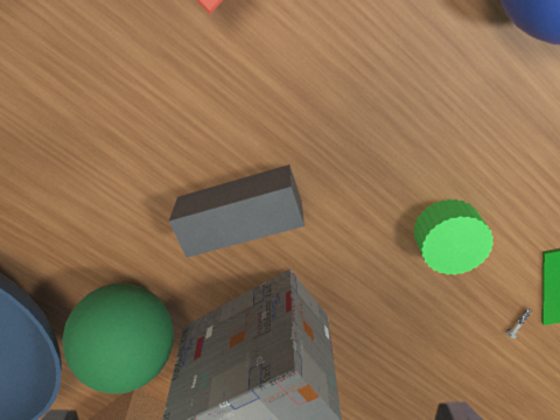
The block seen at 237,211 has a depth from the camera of 27.3 cm.
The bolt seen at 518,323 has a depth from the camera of 34.4 cm.
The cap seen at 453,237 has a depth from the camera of 29.1 cm.
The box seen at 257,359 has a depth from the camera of 27.4 cm.
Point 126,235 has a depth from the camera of 31.3 cm.
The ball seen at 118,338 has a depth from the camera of 27.9 cm.
